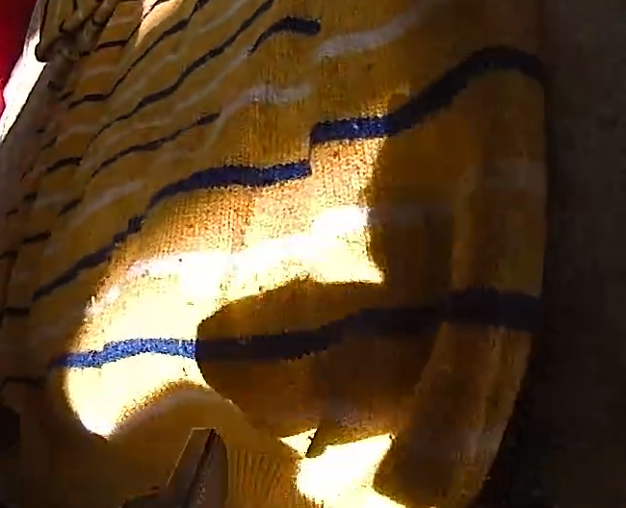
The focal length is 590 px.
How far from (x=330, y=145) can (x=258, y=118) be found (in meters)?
0.03

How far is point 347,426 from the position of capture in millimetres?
112

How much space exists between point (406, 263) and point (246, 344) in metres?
0.04

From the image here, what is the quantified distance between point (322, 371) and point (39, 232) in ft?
0.78

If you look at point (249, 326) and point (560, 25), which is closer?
point (560, 25)

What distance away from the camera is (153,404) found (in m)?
0.17

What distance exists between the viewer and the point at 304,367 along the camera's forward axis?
4.64 inches

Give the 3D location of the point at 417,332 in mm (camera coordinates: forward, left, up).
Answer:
(103, -18, -14)

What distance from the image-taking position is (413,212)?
4.25 inches

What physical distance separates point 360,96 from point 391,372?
0.191 ft

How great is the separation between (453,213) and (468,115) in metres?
0.02

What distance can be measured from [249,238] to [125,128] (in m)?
0.14

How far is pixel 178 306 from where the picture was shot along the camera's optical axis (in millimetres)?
160

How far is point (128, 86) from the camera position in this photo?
0.28m

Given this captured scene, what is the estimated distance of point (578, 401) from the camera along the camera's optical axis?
0.09 metres

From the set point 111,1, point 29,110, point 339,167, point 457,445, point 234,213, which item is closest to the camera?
point 457,445

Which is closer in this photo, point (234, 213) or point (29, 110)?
point (234, 213)

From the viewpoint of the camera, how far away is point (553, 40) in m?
0.11

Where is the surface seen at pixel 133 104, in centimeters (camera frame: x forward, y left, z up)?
(26.7, 8.6, 7.2)

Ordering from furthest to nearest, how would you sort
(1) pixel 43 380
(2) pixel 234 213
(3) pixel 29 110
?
(3) pixel 29 110 > (1) pixel 43 380 > (2) pixel 234 213

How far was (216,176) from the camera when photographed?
6.29 inches

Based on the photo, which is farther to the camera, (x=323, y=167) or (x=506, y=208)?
(x=323, y=167)

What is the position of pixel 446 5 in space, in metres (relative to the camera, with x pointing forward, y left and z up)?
(0.114, -0.027, 0.052)
